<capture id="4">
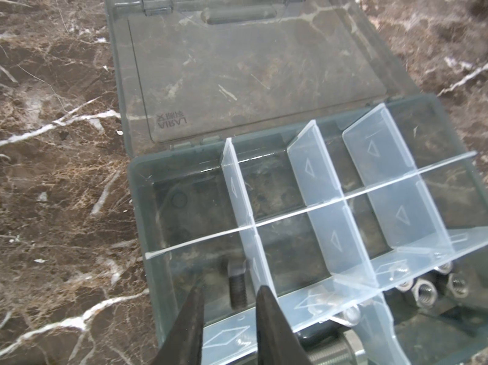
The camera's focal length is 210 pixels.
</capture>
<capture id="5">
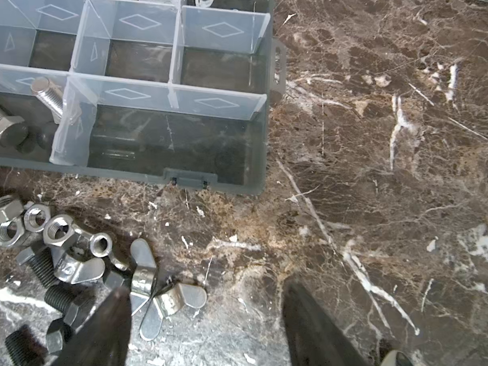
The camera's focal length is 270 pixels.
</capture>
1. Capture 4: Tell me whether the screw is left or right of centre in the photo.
right
